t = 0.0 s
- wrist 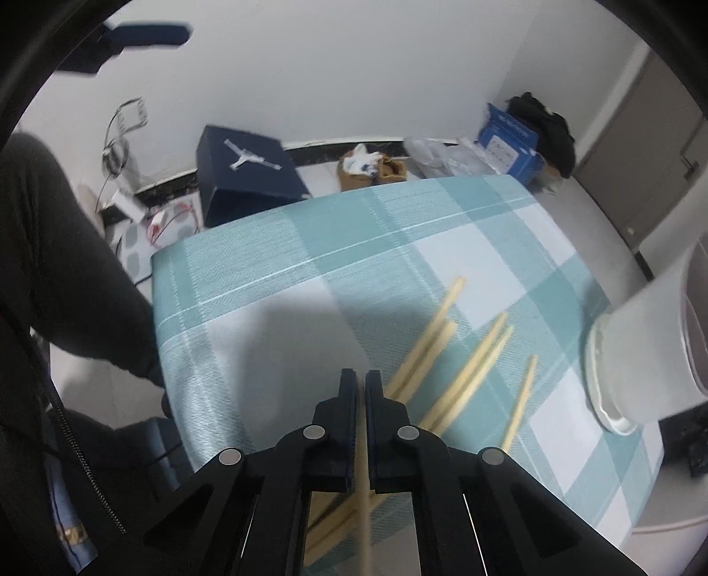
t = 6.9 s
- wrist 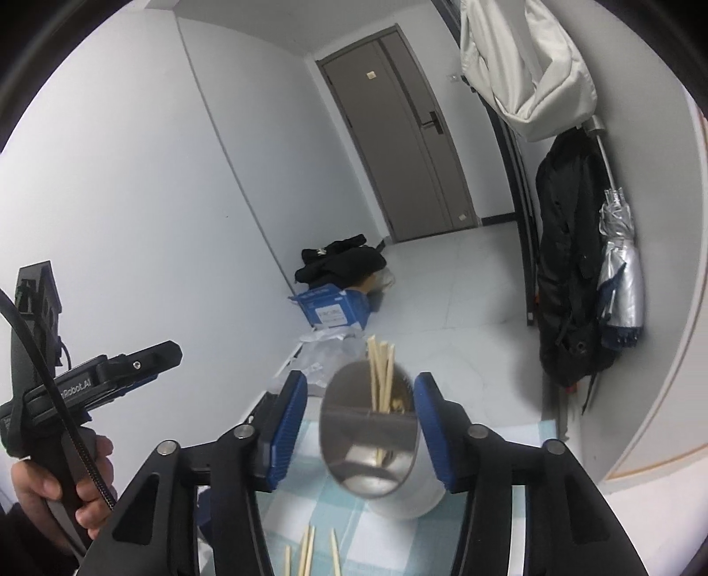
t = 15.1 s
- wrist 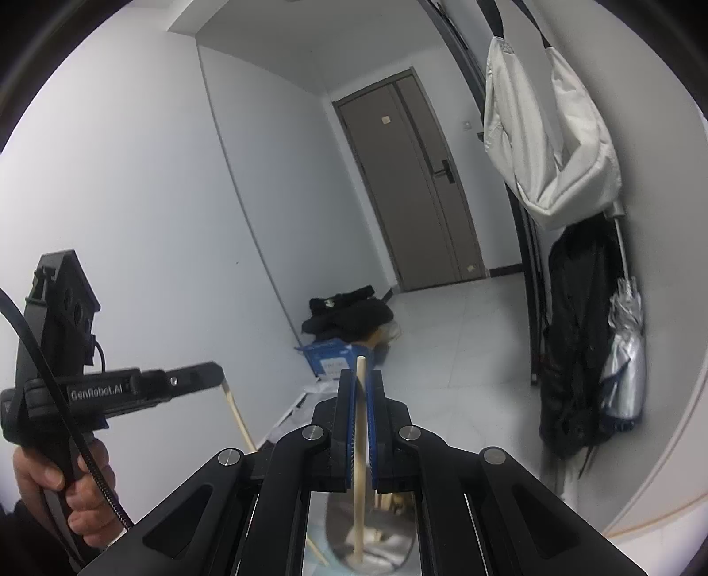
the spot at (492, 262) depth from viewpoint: 216.8 centimetres
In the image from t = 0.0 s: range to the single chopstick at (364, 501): 9.8 centimetres
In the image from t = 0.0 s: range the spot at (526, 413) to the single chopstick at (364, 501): 11.1 centimetres
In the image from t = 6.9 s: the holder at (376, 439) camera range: 24.4 centimetres
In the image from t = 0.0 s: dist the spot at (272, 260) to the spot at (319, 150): 82.9 centimetres
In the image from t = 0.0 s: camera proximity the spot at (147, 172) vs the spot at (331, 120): the spot at (147, 172)
